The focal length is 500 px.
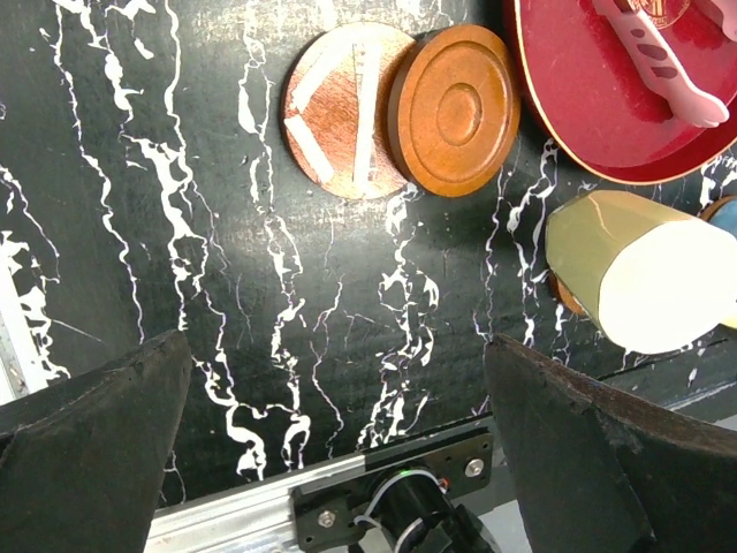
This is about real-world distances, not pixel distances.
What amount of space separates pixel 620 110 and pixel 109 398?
16.99 inches

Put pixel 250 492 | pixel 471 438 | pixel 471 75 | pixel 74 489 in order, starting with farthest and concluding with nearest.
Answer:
1. pixel 471 438
2. pixel 250 492
3. pixel 471 75
4. pixel 74 489

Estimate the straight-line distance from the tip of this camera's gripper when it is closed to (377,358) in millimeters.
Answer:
258

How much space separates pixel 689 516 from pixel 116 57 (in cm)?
30.7

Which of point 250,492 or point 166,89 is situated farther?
point 250,492

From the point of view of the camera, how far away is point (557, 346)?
1.572 feet

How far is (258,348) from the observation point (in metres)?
0.36

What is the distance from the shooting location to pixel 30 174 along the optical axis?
26.6 cm

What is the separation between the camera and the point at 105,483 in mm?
94

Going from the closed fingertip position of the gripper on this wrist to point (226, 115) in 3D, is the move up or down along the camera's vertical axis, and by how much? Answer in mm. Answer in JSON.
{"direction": "up", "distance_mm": 116}

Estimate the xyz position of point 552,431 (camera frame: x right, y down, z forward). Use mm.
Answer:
(38, 32, 104)

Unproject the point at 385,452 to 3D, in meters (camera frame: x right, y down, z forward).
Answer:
(0.014, 0.157, 0.444)

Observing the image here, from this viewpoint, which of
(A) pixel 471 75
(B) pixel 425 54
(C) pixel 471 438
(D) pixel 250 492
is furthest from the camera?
(C) pixel 471 438

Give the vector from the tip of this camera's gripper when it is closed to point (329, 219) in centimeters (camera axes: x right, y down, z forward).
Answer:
(-1.7, -5.9, 19.6)

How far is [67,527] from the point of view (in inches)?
3.20

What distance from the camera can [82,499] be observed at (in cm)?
8.6

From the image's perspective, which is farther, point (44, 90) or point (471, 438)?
point (471, 438)

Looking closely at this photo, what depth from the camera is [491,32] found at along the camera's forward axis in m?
0.32

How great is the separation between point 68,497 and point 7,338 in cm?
28.2

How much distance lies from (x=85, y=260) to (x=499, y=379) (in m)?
0.26

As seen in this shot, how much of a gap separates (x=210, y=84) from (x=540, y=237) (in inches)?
11.24

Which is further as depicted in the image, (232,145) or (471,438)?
(471,438)

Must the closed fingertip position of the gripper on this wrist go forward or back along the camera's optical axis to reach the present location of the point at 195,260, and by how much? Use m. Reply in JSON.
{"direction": "forward", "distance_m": 0.169}

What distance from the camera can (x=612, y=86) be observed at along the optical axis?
397 mm

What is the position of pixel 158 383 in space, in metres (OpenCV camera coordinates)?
(-0.052, 0.027, 0.121)

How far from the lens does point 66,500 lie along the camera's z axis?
81 mm

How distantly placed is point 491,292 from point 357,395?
141mm
